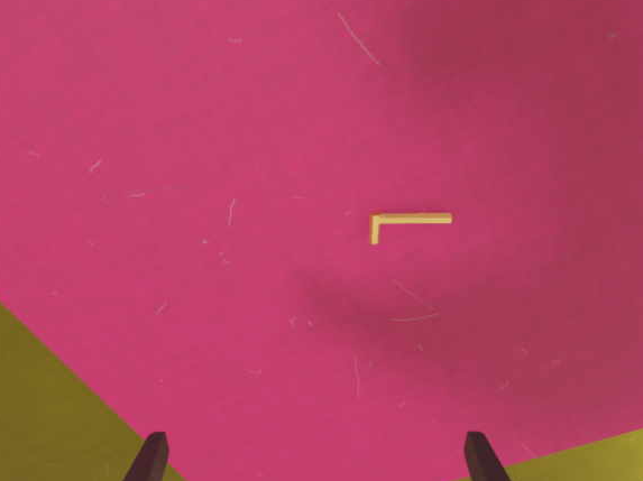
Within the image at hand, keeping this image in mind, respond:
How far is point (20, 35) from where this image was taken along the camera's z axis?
0.170 m

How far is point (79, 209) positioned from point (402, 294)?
146mm

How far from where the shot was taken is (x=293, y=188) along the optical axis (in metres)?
0.200

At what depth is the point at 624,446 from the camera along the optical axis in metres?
0.287

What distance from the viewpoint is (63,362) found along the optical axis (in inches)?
9.86

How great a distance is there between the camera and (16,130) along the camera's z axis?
0.612ft

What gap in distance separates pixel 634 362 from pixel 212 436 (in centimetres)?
22.9

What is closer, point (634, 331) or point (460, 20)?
point (460, 20)

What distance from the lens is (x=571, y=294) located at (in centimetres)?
22.7

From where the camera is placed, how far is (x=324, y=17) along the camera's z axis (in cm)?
16.8

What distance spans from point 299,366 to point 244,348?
30 millimetres

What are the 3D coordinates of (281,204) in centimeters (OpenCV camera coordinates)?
(-1.7, -1.5, 20.3)

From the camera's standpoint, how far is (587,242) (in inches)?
8.40

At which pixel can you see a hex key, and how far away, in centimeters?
[403,219], 20.2 centimeters

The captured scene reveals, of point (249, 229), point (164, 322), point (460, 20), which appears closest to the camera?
point (460, 20)

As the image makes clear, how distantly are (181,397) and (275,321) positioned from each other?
0.075 m

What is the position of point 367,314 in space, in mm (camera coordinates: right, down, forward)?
(22, 35, 233)

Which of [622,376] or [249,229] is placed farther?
[622,376]
